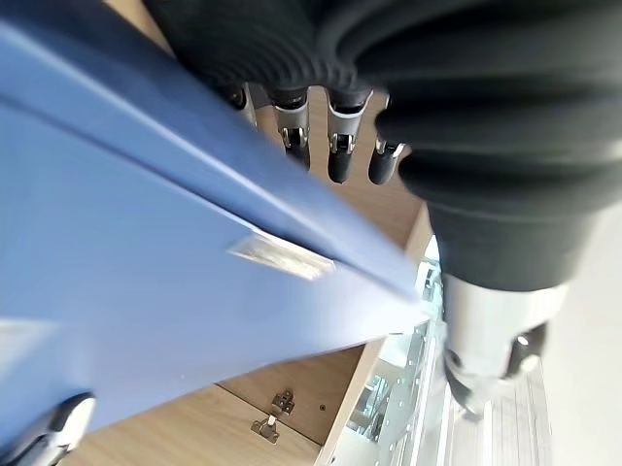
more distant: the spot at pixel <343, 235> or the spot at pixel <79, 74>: The spot at pixel <343, 235>
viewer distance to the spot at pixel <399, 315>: 18.4 cm
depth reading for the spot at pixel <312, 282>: 12.3 cm
